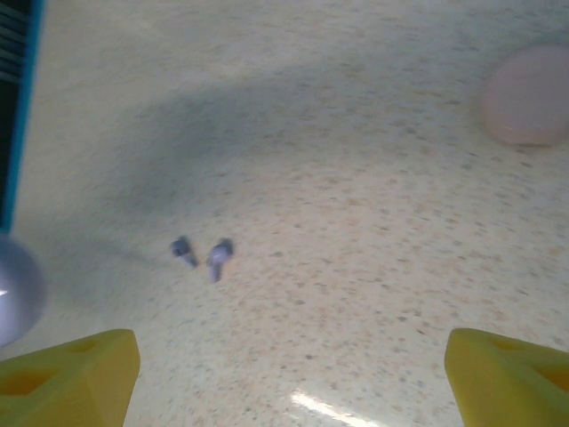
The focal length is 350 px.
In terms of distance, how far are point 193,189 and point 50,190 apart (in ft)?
0.99

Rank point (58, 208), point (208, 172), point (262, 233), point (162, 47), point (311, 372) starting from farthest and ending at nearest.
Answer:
point (58, 208)
point (162, 47)
point (208, 172)
point (262, 233)
point (311, 372)

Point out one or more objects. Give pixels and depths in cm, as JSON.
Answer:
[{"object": "worktop", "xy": [356, 159], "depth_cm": 23.2}]

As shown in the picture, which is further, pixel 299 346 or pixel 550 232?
pixel 299 346

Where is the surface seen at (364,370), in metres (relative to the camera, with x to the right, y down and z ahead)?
(0.049, 0.095, 0.215)

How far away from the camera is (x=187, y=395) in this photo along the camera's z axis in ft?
0.98

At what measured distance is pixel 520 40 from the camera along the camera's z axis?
0.608 ft

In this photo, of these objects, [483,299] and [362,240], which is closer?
[483,299]

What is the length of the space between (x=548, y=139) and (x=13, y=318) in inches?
9.46

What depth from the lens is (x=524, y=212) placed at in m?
0.18

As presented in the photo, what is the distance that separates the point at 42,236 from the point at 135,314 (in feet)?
0.81

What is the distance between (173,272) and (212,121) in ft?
0.47

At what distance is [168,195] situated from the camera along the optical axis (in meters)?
0.34

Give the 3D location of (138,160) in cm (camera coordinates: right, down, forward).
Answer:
(-15.9, -6.1, 37.3)

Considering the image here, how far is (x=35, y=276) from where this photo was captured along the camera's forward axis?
135 millimetres

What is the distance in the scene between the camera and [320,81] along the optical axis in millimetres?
254

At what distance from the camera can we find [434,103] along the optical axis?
0.21 metres

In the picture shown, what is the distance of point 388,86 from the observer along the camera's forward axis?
0.22 metres
